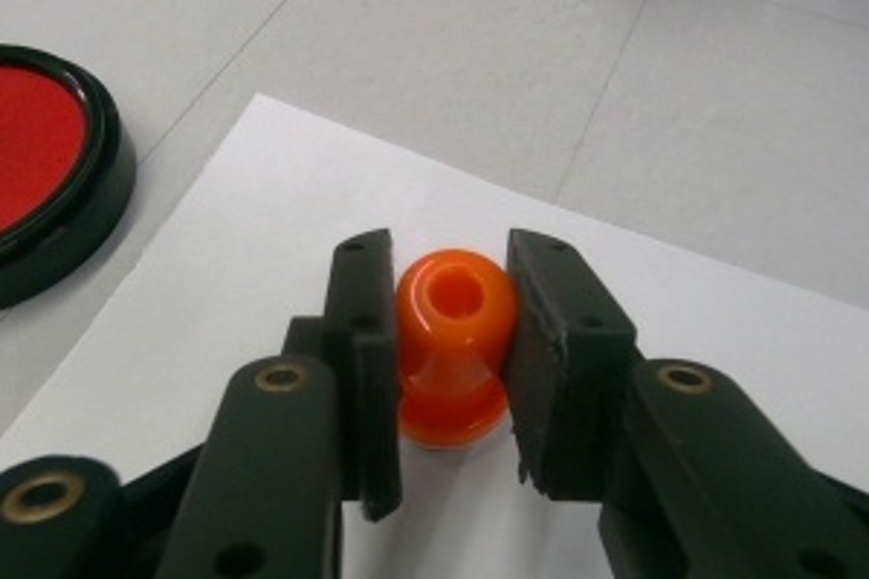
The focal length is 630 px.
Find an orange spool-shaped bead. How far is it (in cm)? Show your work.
Pixel: (453, 290)
Edge pixels: (456, 250), (456, 444)
Span in pixels = 444 − 250 = 194 px
Real span ≈ 3.2 cm
Distance from the camera = focal length × real span ÷ span in pixels = 630 × 3.2 ÷ 194 = 10.4 cm
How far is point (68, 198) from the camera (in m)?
0.124
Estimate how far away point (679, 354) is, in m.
0.121
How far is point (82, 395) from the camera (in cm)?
11.6
